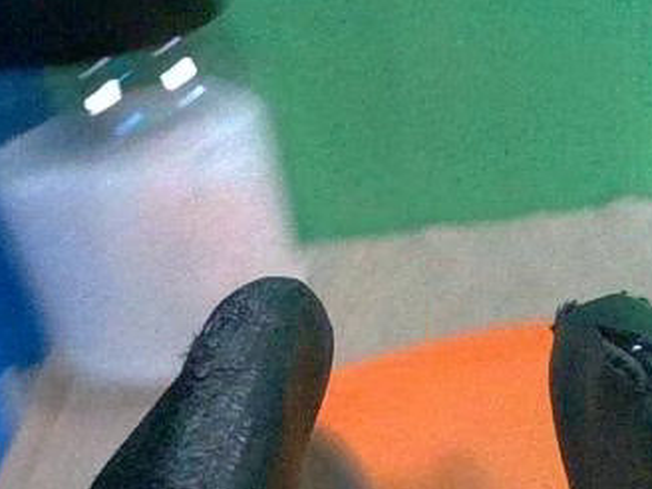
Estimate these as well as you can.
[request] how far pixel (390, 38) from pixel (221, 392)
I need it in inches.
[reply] 11.8in.
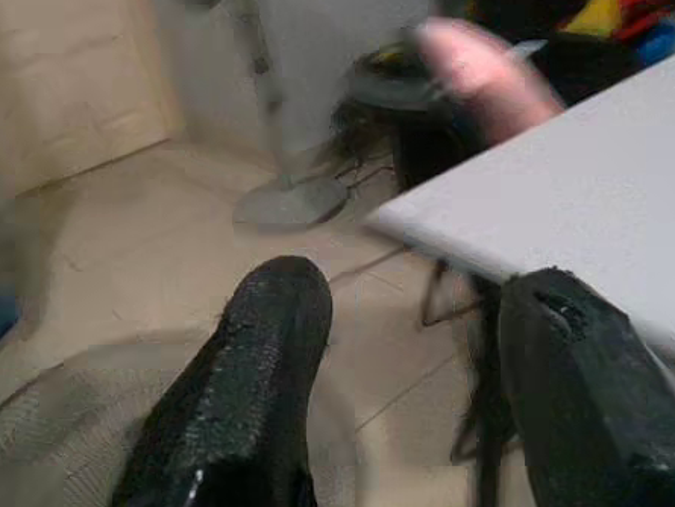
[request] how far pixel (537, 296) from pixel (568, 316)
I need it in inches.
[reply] 0.3in.
